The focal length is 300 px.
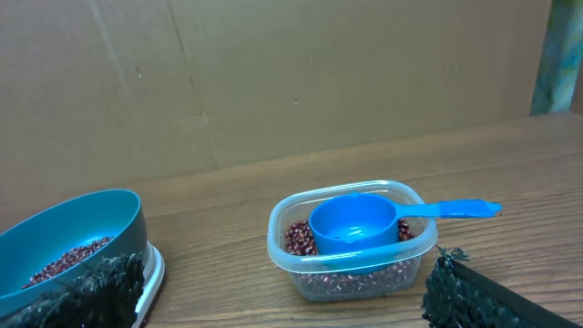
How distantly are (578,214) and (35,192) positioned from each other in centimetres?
98.5

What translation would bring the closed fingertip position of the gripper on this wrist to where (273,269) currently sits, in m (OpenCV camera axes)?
(-0.018, 0.092, 0.256)

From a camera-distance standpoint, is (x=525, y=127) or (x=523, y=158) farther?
(x=525, y=127)

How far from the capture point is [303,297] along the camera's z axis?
0.307m

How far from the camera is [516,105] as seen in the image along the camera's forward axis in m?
0.604

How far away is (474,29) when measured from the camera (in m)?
0.543

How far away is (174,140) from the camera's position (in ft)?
2.065

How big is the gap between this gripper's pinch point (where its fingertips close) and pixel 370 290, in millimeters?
220

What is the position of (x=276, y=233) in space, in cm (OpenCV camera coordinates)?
(-1.3, 7.3, 30.2)

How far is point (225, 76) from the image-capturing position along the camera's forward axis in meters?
0.576

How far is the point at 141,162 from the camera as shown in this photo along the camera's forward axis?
0.649 m

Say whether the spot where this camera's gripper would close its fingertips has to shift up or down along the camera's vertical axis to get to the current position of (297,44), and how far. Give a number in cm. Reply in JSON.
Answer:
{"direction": "up", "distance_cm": 25.7}

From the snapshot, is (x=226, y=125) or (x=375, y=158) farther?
(x=226, y=125)

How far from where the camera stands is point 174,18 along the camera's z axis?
532 millimetres

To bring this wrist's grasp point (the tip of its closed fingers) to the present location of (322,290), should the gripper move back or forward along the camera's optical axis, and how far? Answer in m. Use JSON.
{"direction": "forward", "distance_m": 0.185}

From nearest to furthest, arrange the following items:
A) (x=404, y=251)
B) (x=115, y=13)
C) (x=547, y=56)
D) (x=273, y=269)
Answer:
(x=404, y=251)
(x=273, y=269)
(x=115, y=13)
(x=547, y=56)

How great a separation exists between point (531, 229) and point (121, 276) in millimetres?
412

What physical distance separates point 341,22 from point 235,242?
1.392 ft

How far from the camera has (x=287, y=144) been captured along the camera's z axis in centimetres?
63.5

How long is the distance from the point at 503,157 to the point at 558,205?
0.465 feet

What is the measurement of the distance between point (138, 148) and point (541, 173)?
2.375 feet

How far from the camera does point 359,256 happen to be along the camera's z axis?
24.8 centimetres

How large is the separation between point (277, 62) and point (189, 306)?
435 mm

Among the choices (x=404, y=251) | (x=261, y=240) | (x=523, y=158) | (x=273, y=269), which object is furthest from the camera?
(x=523, y=158)

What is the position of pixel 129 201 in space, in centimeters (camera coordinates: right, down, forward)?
(-20.1, 4.9, 37.0)

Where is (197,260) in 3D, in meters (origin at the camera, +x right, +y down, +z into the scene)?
(-0.121, 0.129, 0.389)

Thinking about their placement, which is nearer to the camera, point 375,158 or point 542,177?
point 542,177
